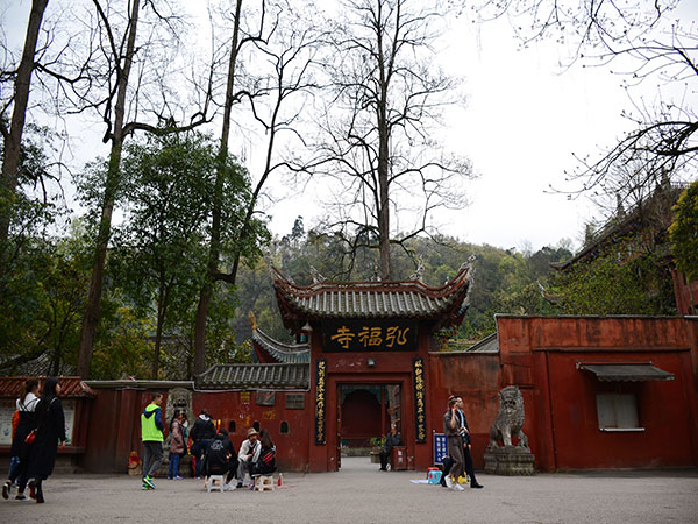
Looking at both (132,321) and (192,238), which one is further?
(132,321)

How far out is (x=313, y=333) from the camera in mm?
13734

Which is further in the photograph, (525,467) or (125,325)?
(125,325)

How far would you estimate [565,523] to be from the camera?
5215mm

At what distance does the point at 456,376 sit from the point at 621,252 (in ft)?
31.9

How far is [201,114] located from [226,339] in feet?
28.6

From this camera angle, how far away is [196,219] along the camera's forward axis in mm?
15516

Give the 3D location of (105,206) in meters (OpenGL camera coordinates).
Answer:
(-6.61, 1.50, -15.08)

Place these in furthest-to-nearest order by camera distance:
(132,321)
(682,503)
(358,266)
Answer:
(358,266) → (132,321) → (682,503)

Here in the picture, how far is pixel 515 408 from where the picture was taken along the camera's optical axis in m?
12.1

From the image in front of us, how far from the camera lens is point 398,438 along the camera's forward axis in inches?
564

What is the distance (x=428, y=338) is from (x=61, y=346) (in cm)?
1153

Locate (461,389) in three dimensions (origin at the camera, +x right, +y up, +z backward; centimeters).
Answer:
(264, -299, -1307)

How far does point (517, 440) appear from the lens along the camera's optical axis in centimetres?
1206

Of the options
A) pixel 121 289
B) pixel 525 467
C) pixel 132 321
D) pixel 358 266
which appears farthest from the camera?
pixel 358 266

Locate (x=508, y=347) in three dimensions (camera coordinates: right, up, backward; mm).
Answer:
(3766, -2013, -13094)

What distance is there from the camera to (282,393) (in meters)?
13.3

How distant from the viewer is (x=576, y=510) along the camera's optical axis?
6082mm

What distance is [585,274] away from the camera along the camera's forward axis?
19.9m

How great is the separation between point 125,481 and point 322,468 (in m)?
4.39

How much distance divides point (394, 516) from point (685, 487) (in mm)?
5757

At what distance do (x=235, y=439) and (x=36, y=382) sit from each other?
6672 mm

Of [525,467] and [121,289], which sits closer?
[525,467]
